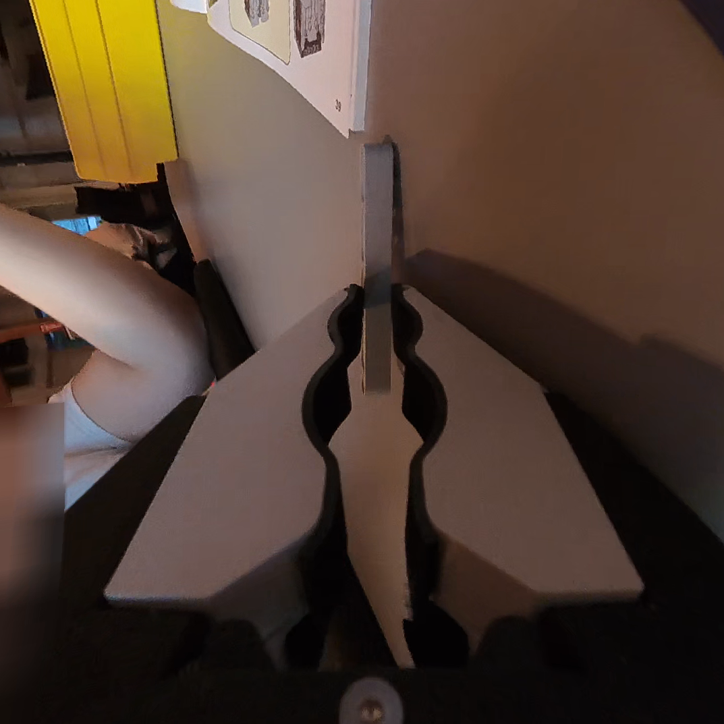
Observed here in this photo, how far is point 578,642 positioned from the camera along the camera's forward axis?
2.37 inches

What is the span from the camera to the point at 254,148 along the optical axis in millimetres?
277

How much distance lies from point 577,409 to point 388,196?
0.08 m

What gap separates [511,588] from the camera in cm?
6.6

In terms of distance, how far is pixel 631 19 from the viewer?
0.231 ft

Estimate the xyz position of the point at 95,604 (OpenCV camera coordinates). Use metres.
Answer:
(-0.031, 0.028, 0.066)

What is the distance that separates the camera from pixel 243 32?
226 millimetres

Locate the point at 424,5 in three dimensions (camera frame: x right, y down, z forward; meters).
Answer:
(0.014, -0.077, 0.113)

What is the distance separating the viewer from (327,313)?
119 millimetres

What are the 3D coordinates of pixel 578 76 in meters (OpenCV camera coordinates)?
(0.034, -0.045, 0.081)

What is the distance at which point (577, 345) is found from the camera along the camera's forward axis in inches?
3.75

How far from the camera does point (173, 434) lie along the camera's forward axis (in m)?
0.09

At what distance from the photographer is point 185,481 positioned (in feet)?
0.27
